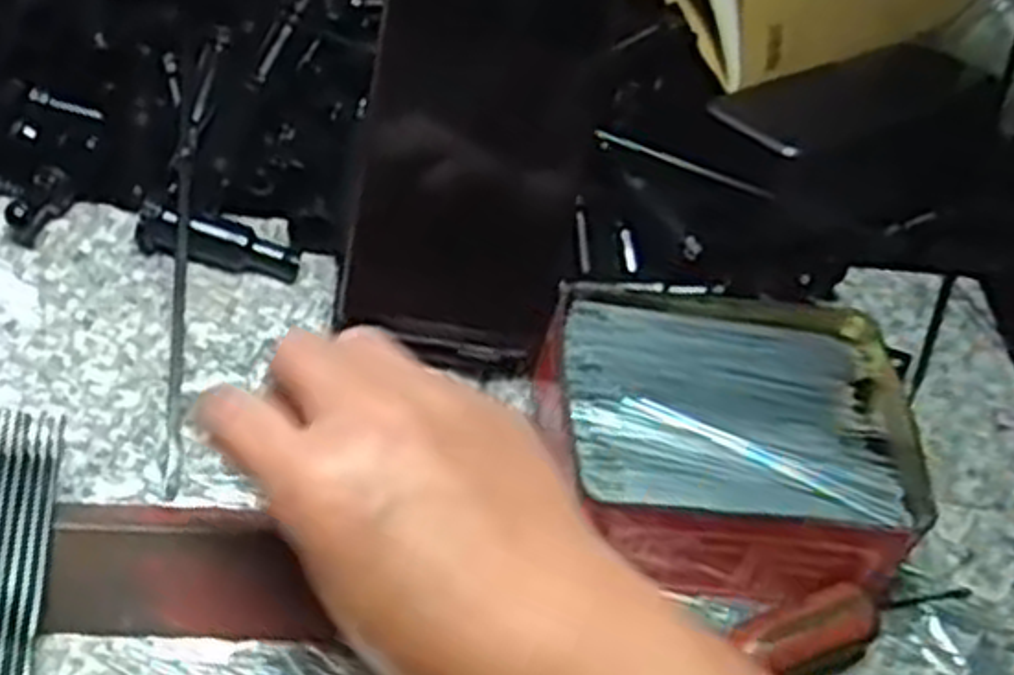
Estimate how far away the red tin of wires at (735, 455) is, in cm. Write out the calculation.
Endpoints: (539, 425), (916, 425)
Real size ≈ 13.4 cm
Apparent size = 916 − 539 = 377 px
Focal length ≈ 1260 px
Distance = focal length × real size ÷ apparent size = 1260 × 13.4 ÷ 377 = 44.8 cm
